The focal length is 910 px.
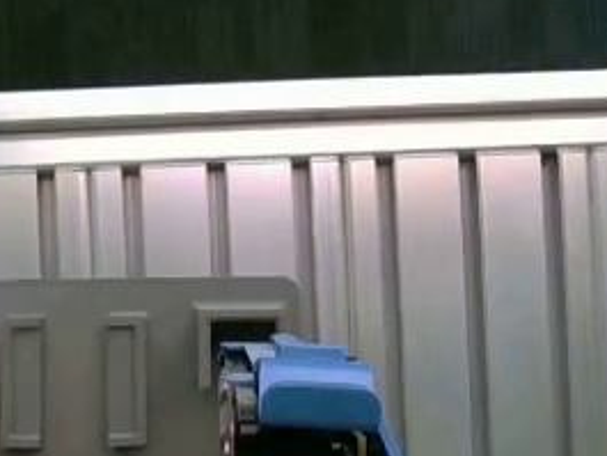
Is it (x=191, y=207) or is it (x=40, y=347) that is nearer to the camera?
(x=40, y=347)

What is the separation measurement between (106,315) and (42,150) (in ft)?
0.271

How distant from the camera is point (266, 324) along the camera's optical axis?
0.399 meters

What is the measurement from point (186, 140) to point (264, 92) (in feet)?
0.140

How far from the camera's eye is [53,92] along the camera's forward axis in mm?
417

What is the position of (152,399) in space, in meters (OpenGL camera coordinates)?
(-0.069, -0.078, -0.403)

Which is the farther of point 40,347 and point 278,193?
point 278,193

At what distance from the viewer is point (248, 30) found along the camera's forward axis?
127.0 cm

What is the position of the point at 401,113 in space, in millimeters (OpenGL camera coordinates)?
(46, 54, -440)

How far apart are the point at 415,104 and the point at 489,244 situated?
74 mm

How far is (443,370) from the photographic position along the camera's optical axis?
428 mm

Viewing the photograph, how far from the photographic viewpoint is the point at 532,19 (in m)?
1.329

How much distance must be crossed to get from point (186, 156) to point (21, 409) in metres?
0.137

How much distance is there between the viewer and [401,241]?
431mm

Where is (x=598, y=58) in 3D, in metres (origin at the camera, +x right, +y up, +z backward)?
(0.419, 0.240, -1.338)

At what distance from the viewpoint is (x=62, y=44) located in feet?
4.059

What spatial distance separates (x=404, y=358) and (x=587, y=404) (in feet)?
0.297

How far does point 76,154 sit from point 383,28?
93.8cm

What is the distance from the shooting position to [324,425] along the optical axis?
12.5cm

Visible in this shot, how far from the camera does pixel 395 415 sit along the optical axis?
0.424 metres

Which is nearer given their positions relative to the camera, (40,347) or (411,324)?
(40,347)
